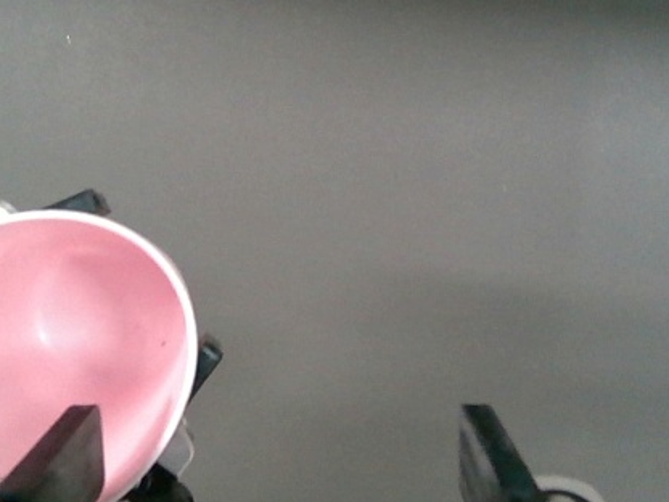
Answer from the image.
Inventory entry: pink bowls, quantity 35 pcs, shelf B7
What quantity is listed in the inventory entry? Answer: The listed quantity is 35 pcs.
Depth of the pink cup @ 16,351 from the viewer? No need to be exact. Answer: 19 cm.
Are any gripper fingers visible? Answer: Yes, at the bottom edge.
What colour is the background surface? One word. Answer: Grey
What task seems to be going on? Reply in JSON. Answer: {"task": "handling a pink bowl or cup"}
